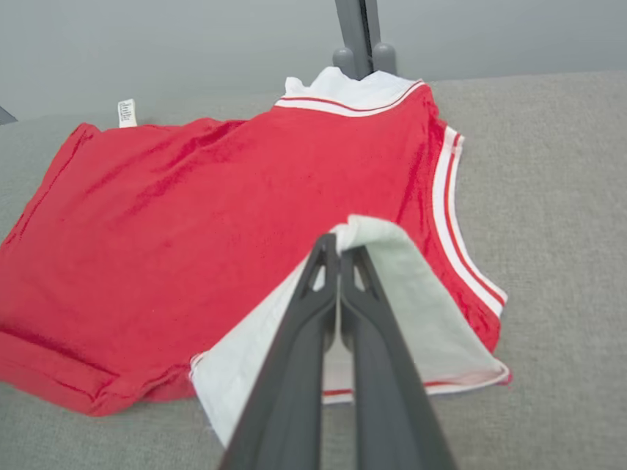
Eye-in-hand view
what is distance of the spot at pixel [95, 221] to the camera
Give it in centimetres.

34.3

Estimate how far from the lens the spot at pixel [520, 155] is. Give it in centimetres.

26.8

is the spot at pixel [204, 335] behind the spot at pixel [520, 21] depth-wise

no

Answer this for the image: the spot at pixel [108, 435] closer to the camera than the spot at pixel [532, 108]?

yes

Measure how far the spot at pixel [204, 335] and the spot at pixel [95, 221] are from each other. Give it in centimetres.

17.3

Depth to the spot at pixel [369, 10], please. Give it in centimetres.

53.7

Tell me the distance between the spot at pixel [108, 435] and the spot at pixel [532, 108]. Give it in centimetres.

41.0

